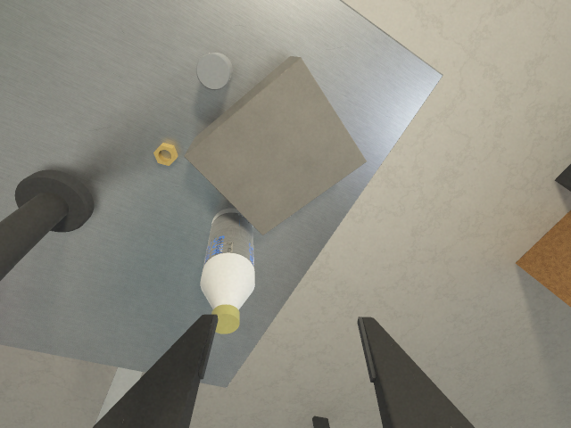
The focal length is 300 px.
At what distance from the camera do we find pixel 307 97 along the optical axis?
0.32 metres

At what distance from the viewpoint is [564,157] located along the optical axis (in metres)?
1.44

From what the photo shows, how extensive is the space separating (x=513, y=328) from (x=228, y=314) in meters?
2.51

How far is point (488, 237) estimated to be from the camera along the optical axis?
5.342ft

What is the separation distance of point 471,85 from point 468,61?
0.09m

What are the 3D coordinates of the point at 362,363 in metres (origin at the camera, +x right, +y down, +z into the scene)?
(0.536, 1.038, 2.054)

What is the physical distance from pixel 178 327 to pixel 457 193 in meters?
1.42

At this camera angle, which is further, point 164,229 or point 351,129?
point 164,229

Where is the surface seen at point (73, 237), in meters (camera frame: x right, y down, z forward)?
(-0.327, 0.036, 0.456)

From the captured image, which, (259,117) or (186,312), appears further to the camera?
(186,312)

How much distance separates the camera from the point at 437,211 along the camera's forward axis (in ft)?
4.93

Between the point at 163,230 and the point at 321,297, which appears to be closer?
the point at 163,230

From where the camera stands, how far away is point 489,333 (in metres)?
2.05

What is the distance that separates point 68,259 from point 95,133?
22.1cm

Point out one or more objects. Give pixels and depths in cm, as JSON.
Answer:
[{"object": "bottle", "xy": [228, 267], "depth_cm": 34.0}, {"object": "box", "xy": [276, 147], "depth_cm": 34.0}, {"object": "cylinder", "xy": [214, 70], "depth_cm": 31.0}, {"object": "nut", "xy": [163, 160], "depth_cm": 40.6}]

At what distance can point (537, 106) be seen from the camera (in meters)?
1.29

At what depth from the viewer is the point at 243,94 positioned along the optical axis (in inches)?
15.18

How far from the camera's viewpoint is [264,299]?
1.852 ft
